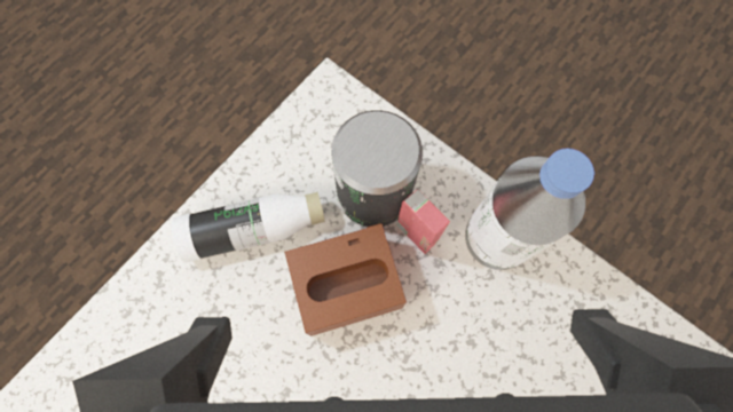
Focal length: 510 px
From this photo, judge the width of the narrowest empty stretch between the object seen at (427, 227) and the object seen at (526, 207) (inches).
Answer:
1.1
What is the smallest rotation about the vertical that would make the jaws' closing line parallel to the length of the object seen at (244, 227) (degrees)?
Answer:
13
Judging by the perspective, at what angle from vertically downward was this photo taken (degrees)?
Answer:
17
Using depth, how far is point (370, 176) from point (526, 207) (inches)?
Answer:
4.7
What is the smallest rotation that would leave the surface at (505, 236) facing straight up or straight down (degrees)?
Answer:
90
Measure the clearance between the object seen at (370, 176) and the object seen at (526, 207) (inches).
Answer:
2.4
